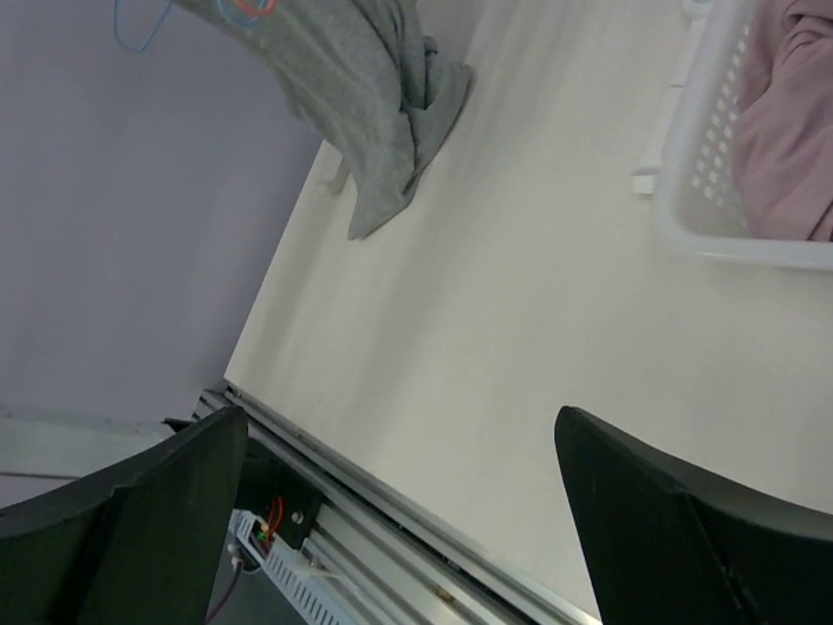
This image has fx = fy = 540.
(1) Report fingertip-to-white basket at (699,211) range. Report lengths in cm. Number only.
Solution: 25.6
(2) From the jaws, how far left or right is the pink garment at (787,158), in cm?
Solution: right 19.4
